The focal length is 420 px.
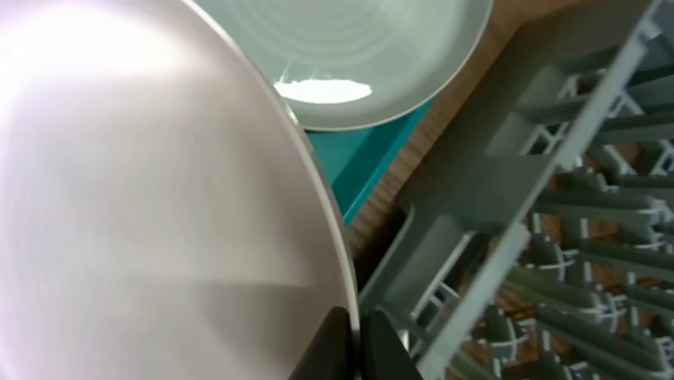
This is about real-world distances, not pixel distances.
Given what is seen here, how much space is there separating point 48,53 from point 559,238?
10.90 inches

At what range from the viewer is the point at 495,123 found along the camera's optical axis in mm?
219

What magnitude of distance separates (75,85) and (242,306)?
8.4 cm

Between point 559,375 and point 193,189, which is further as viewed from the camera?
point 559,375

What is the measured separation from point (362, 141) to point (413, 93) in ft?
0.127

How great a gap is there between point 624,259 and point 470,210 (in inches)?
5.37

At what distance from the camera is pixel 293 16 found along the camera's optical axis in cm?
22.3

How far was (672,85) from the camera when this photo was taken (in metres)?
0.233

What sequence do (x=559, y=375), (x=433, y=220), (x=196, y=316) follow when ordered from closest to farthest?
(x=196, y=316)
(x=433, y=220)
(x=559, y=375)

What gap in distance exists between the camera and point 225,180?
121 mm

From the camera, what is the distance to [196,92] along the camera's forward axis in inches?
4.65

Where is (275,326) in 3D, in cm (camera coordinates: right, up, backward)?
(-1.7, -3.8, -11.7)

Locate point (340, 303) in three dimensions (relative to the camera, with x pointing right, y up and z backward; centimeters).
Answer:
(0.1, -2.7, -10.2)

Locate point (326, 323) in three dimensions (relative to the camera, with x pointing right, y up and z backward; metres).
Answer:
(-0.002, -0.027, -0.084)

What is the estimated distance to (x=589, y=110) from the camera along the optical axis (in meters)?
0.156

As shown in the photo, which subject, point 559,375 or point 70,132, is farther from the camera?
point 559,375

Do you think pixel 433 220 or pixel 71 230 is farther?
pixel 433 220

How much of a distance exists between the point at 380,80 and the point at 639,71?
155 millimetres

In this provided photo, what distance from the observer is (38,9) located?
0.392ft

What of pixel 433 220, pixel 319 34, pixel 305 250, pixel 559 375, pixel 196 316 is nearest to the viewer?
pixel 305 250

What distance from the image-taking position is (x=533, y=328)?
259 mm

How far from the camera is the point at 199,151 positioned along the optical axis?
12.2cm

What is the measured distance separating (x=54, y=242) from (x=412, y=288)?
13.6 cm
